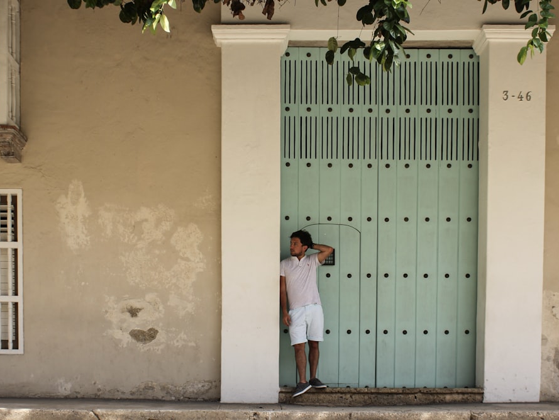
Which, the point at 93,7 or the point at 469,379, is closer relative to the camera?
the point at 93,7

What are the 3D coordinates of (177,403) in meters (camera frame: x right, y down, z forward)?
(-0.95, 1.80, 5.48)

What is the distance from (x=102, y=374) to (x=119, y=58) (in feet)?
9.96

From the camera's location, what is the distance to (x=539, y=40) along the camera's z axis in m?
4.73

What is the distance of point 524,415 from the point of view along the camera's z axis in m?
5.12

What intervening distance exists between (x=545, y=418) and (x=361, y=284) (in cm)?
198

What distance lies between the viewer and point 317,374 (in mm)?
5798

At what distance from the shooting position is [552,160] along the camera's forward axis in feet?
18.2

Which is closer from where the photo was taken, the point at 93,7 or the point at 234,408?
the point at 93,7

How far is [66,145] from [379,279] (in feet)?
10.8

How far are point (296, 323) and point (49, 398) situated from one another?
2461 mm

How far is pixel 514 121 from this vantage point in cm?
550

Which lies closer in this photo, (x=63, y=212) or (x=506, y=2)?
(x=506, y=2)

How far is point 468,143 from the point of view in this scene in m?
5.81

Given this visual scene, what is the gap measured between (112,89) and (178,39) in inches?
30.8

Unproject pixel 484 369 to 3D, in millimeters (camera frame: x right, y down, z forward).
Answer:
(1922, 1498, 5503)

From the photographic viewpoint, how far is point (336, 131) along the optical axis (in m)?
5.83

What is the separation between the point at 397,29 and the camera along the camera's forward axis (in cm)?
390

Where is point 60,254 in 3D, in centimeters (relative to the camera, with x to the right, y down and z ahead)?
(-210, 42, 562)

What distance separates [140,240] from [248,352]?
1474mm

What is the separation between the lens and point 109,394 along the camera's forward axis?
5.61m
